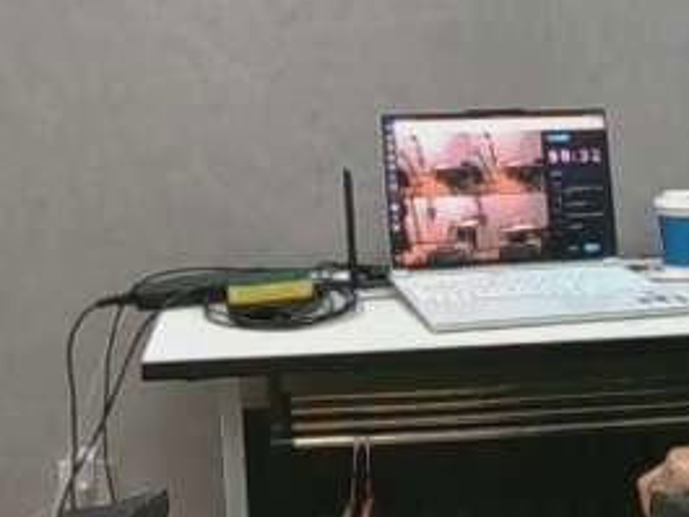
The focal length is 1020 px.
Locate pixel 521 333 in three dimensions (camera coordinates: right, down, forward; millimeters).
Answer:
(215, 92, 1231)

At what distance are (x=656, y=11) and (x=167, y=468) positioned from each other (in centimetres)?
110.8

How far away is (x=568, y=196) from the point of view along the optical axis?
1507 millimetres

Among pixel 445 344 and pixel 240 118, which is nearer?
pixel 445 344

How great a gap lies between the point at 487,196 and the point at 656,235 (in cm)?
40.0

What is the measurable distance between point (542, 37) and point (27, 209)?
2.862 ft

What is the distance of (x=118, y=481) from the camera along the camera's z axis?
170.6 centimetres

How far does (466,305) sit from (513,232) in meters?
0.23

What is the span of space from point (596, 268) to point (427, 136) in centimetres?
31.6

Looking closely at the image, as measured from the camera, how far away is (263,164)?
1652 millimetres

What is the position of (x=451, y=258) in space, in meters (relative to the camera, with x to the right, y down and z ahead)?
(0.155, 0.000, 1.473)

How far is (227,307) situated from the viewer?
4.437 ft

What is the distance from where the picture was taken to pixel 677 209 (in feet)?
5.00

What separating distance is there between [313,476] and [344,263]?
1.178 feet

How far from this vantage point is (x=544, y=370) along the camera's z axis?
55.78 inches

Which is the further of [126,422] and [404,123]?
[126,422]

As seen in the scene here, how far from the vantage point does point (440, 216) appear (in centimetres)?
147.4

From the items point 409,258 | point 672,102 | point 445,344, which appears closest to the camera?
point 445,344

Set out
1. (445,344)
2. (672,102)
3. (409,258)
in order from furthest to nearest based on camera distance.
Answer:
(672,102), (409,258), (445,344)

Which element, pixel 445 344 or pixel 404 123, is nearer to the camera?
pixel 445 344

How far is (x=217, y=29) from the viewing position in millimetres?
1610

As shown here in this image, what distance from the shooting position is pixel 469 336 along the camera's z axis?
122.7cm

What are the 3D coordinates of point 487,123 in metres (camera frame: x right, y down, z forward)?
(0.211, -0.198, 1.496)
